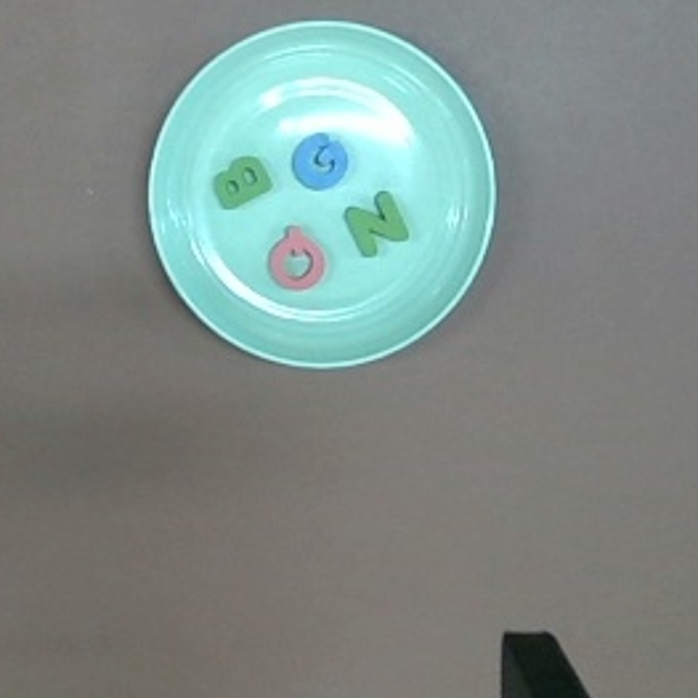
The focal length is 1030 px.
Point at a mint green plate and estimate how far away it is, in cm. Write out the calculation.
Location: (322, 176)
Opposite edges: (199, 316), (443, 72)
Size in the image = √((443 - 199)² + (316 - 72)²) = 345 px
True size ≈ 19.7 cm
Depth = focal length · true size / size in the image = 1030 · 19.7 / 345 = 58.8 cm
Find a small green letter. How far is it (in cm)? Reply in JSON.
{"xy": [370, 224], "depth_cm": 60.5}
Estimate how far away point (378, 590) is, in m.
0.640
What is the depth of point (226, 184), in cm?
60.4
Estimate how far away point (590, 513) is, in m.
0.632
